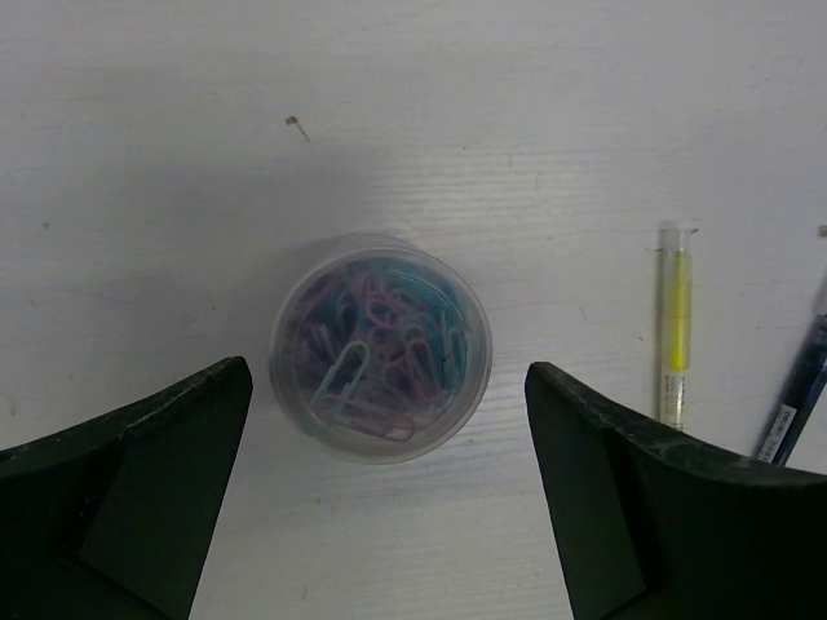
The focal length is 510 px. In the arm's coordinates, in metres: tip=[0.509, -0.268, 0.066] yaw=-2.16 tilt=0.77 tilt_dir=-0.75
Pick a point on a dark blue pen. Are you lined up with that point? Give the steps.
Dark blue pen: at (805, 384)
Where the gripper would land if lowered vertically: (385, 371)
Gap right in the image ≈ 0.176 m
Gap up in the image ≈ -0.018 m
Image right, in the arm's axes = (cos(yaw), sin(yaw)) = (cos(-2.16), sin(-2.16)) = (-0.556, -0.831)
Image up, in the arm's axes = (-sin(yaw), cos(yaw)) = (0.831, -0.556)
Move = gap right * image right + gap up * image up = 0.176 * (-0.556, -0.831) + (-0.018) * (0.831, -0.556) = (-0.113, -0.136) m
Goal = tip + move = (0.509, -0.268) + (-0.113, -0.136) = (0.396, -0.404) m
Length of the move = sqrt((-0.113)^2 + (-0.136)^2) = 0.177 m
Lined up (within 0.02 m)? 0.177 >= 0.02, so no
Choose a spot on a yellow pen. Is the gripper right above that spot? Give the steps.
Yellow pen: at (676, 284)
Where the gripper would land if lowered vertically: (385, 371)
Gap right in the image ≈ 0.115 m
Gap up in the image ≈ 0.023 m
Image right, in the arm's axes = (cos(yaw), sin(yaw)) = (cos(-2.16), sin(-2.16)) = (-0.556, -0.831)
Image up, in the arm's axes = (-sin(yaw), cos(yaw)) = (0.831, -0.556)
Move = gap right * image right + gap up * image up = 0.115 * (-0.556, -0.831) + 0.023 * (0.831, -0.556) = (-0.045, -0.108) m
Goal = tip + move = (0.509, -0.268) + (-0.045, -0.108) = (0.464, -0.376) m
Length of the move = sqrt((-0.045)^2 + (-0.108)^2) = 0.117 m
Lined up (within 0.02 m)? 0.117 >= 0.02, so no
